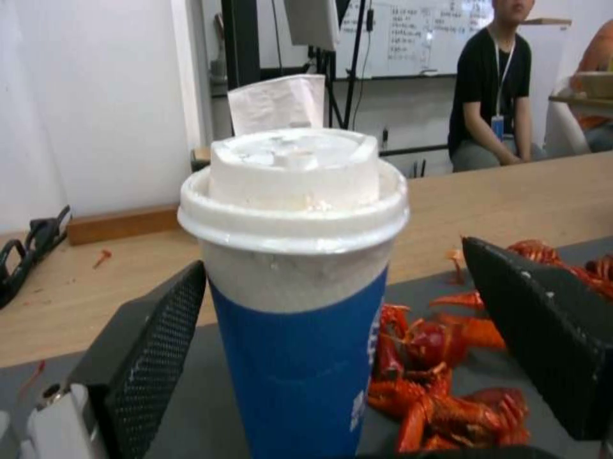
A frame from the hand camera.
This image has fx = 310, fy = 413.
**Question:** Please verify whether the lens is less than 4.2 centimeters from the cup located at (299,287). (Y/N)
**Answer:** N.

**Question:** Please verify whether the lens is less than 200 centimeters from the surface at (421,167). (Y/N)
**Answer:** N.

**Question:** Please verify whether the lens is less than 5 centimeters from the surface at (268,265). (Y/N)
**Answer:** N.

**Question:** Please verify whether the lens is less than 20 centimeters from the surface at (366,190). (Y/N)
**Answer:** Y.

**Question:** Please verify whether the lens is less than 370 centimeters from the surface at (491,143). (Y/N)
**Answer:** Y.

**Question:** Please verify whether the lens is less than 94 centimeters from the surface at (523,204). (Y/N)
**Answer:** Y.

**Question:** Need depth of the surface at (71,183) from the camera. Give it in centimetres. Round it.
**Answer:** 38 centimeters.

